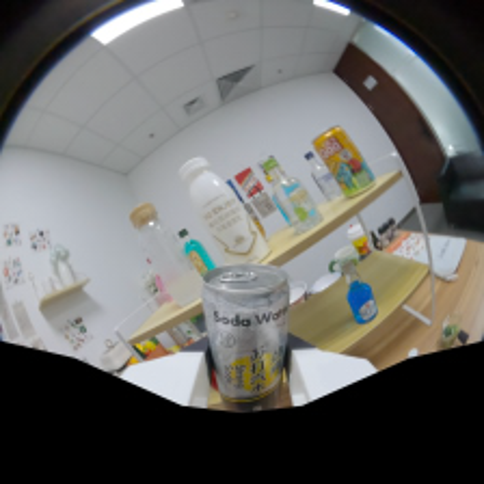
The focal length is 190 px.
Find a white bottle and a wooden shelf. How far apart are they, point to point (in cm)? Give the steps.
White bottle: pixel (212, 210), depth: about 20.6 cm
Wooden shelf: pixel (320, 225), depth: about 19.5 cm
Offset in the image plane: about 12.0 cm
Depth offset = 20.6 - 19.5 = 1.1 cm
Total distance = sqrt(offset in the image plane^2 + depth offset^2) = sqrt(12.0^2 + 1.1^2) = 12.1 cm
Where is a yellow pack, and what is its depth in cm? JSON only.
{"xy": [338, 160], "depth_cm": 20.0}
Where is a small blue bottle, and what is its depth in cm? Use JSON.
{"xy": [359, 301], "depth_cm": 21.1}
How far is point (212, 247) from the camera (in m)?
2.080
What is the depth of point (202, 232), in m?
2.068
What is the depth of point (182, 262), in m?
0.230
